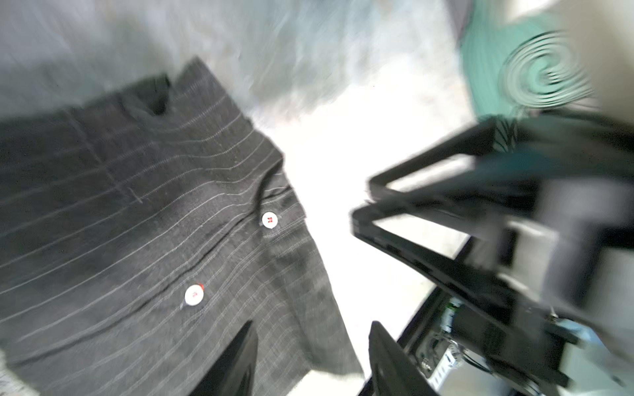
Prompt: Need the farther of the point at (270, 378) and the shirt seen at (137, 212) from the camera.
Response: The point at (270, 378) lies farther out.

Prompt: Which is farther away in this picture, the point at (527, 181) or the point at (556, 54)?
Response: The point at (556, 54) is more distant.

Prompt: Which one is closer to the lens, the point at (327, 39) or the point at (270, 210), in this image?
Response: The point at (270, 210) is nearer.

